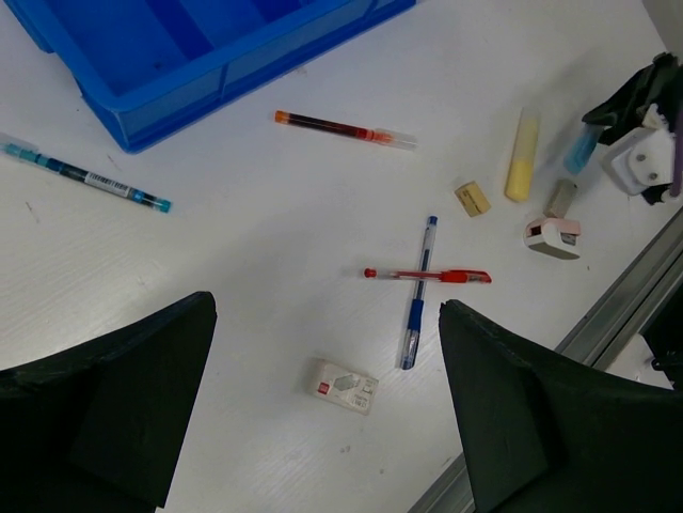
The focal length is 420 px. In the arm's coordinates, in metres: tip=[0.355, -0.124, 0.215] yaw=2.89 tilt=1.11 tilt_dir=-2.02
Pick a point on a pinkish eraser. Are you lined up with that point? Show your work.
Pinkish eraser: at (554, 238)
Where the gripper would land if lowered vertically: (242, 324)
Gap right in the image ≈ 0.314 m
Gap up in the image ≈ 0.096 m
Image right, in the arm's axes = (cos(yaw), sin(yaw)) = (cos(2.89), sin(2.89)) = (-0.969, 0.249)
Image up, in the arm's axes = (-sin(yaw), cos(yaw)) = (-0.249, -0.969)
Move = gap right × image right + gap up × image up = 0.314 × (-0.969, 0.249) + 0.096 × (-0.249, -0.969) = (-0.328, -0.015) m
Target = tip + move = (0.355, -0.124) + (-0.328, -0.015) = (0.027, -0.139) m
Length of the move = √((-0.328)² + (-0.015)²) = 0.328 m
Lined up (within 0.02 m)? 0.328 ≥ 0.02, so no
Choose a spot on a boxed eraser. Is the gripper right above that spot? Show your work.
Boxed eraser: at (344, 386)
Where the gripper would land if lowered vertically: (242, 324)
Gap right in the image ≈ 0.084 m
Gap up in the image ≈ -0.048 m
Image right, in the arm's axes = (cos(yaw), sin(yaw)) = (cos(2.89), sin(2.89)) = (-0.969, 0.249)
Image up, in the arm's axes = (-sin(yaw), cos(yaw)) = (-0.249, -0.969)
Move = gap right × image right + gap up × image up = 0.084 × (-0.969, 0.249) + (-0.048) × (-0.249, -0.969) = (-0.069, 0.067) m
Target = tip + move = (0.355, -0.124) + (-0.069, 0.067) = (0.286, -0.057) m
Length of the move = √((-0.069)² + 0.067²) = 0.096 m
Lined up (within 0.02 m)? 0.096 ≥ 0.02, so no
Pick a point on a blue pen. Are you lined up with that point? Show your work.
Blue pen: at (418, 294)
Where the gripper would land if lowered vertically: (242, 324)
Gap right in the image ≈ 0.161 m
Gap up in the image ≈ 0.032 m
Image right, in the arm's axes = (cos(yaw), sin(yaw)) = (cos(2.89), sin(2.89)) = (-0.969, 0.249)
Image up, in the arm's axes = (-sin(yaw), cos(yaw)) = (-0.249, -0.969)
Move = gap right × image right + gap up × image up = 0.161 × (-0.969, 0.249) + 0.032 × (-0.249, -0.969) = (-0.164, 0.009) m
Target = tip + move = (0.355, -0.124) + (-0.164, 0.009) = (0.191, -0.115) m
Length of the move = √((-0.164)² + 0.009²) = 0.164 m
Lined up (within 0.02 m)? 0.164 ≥ 0.02, so no
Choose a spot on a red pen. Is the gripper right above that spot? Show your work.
Red pen: at (427, 274)
Where the gripper would land if lowered vertically: (242, 324)
Gap right in the image ≈ 0.168 m
Gap up in the image ≈ 0.052 m
Image right, in the arm's axes = (cos(yaw), sin(yaw)) = (cos(2.89), sin(2.89)) = (-0.969, 0.249)
Image up, in the arm's axes = (-sin(yaw), cos(yaw)) = (-0.249, -0.969)
Move = gap right × image right + gap up × image up = 0.168 × (-0.969, 0.249) + 0.052 × (-0.249, -0.969) = (-0.176, -0.009) m
Target = tip + move = (0.355, -0.124) + (-0.176, -0.009) = (0.179, -0.133) m
Length of the move = √((-0.176)² + (-0.009)²) = 0.176 m
Lined up (within 0.02 m)? 0.176 ≥ 0.02, so no
